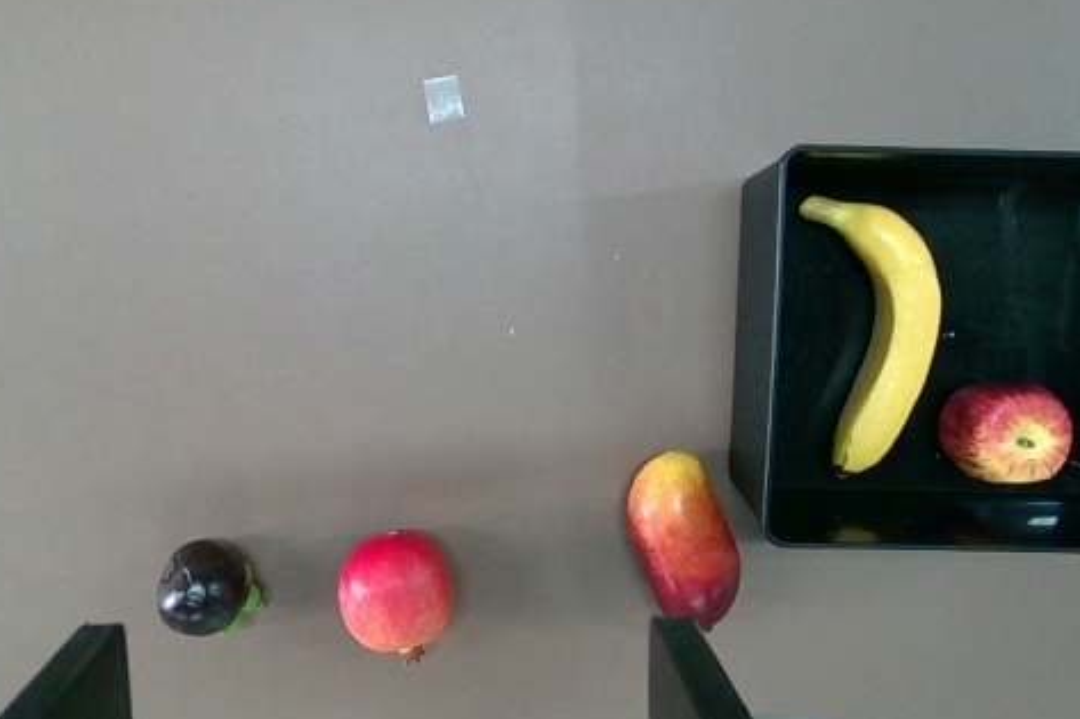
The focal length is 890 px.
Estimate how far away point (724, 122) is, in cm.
61.0
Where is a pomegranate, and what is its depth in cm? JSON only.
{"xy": [393, 592], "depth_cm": 56.8}
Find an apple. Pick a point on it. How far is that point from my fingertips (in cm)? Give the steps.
Where the fingertips would meet: at (394, 641), depth ≈ 16.4 cm
Apple: at (1008, 430), depth ≈ 56.2 cm
Ahead = object depth - fingertip depth = 56.2 - 16.4 = 39.8 cm
Right of the fingertips ≈ 36.7 cm
Down from the fingertips ≈ 1.7 cm
Straight-line distance = √(ahead² + right² + down²) = √(39.8² + 36.7² + 1.7²) = 54.2 cm
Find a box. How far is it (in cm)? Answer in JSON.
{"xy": [761, 343], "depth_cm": 55.1}
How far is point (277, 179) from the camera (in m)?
0.613
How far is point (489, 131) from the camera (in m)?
0.610
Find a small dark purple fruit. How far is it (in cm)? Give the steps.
Position in the image: (208, 587)
Opposite edges: (158, 611), (249, 565)
Span in pixels = √((249 - 158)² + (611 - 565)²) = 102 px
Physical span ≈ 6.5 cm
Distance from the camera = focal length · physical span / span in pixels = 890 · 6.5 / 102 = 56.7 cm
